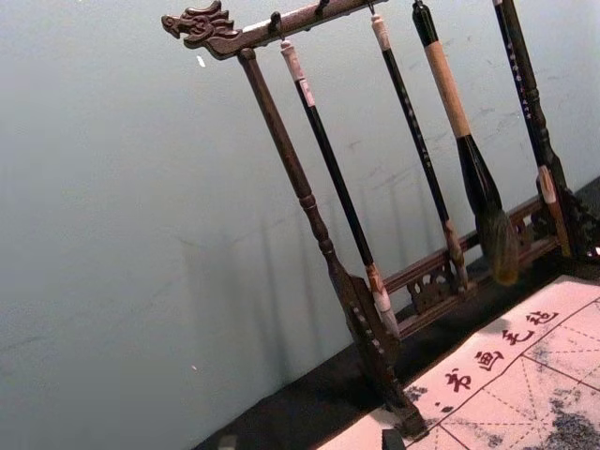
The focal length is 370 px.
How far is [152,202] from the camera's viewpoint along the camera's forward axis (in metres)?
0.347

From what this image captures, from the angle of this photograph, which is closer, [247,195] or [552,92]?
[247,195]

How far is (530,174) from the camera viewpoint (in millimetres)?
505

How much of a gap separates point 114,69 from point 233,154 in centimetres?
12.7

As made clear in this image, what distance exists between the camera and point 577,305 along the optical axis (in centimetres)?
24.9

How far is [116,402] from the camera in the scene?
0.356 meters

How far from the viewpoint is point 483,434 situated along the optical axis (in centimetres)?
20.8

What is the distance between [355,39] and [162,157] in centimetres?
23.9

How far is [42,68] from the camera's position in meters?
0.306

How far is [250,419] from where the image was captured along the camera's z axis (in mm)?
308

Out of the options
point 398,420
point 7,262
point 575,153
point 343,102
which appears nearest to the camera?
point 398,420

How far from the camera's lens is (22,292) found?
0.318 meters

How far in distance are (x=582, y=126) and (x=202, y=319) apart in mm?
579

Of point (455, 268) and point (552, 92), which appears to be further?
point (552, 92)

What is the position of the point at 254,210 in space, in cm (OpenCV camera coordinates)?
(-4.8, -0.9, 38.3)

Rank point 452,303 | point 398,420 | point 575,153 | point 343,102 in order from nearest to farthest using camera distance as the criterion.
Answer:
point 398,420, point 452,303, point 343,102, point 575,153

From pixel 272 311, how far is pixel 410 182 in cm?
22.0

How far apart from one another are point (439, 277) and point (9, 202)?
1.186ft

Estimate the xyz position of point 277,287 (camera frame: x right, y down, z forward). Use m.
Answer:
(-0.025, 0.073, 0.400)

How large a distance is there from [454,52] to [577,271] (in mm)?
290

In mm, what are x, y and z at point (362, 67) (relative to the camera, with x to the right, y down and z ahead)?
(67, -166, 404)

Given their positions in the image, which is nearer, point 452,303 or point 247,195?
point 452,303

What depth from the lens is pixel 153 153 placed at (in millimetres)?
343
